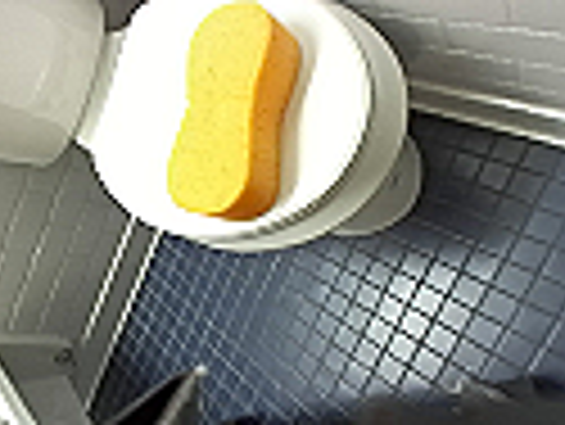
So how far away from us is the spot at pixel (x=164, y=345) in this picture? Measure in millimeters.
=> About 1143 mm.
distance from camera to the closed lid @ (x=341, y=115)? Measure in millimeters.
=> I'd estimate 409 mm.
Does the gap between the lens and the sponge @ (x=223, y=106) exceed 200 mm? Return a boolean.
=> true
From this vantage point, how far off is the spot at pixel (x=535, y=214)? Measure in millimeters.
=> It's roughly 693 mm from the lens.
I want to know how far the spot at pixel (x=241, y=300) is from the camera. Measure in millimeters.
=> About 1016 mm.
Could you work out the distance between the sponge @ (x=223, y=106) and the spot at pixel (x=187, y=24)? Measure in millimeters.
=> Straight line: 258 mm.
